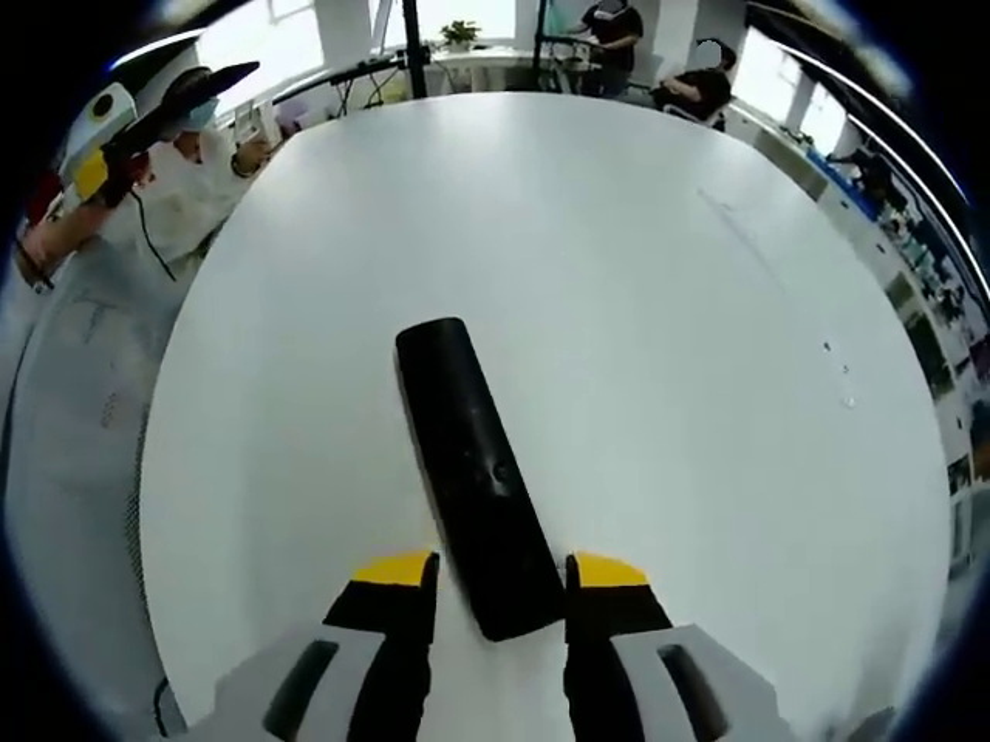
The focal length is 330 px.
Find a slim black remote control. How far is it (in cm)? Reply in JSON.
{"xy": [503, 563], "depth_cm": 11.1}
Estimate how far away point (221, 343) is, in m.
0.180
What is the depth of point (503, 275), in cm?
19.9
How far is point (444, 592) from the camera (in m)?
0.124
